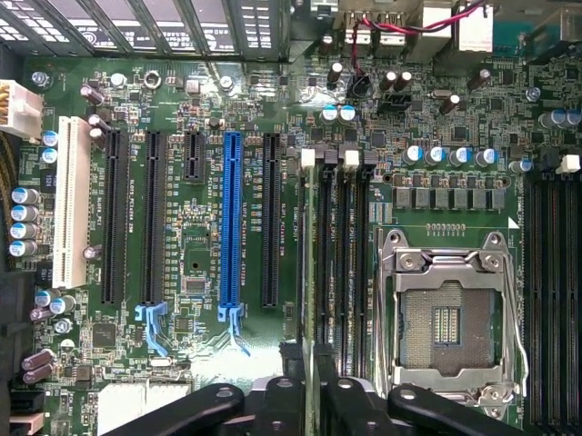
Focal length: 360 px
the point at (409, 232) observed depth: 19.6 cm
the point at (409, 232) to the point at (55, 204) straight line: 19.2 cm
the point at (146, 385) camera depth: 18.5 cm
the point at (98, 184) depth estimate: 19.2 cm
the point at (459, 256)–the point at (146, 385) distance: 17.9 cm
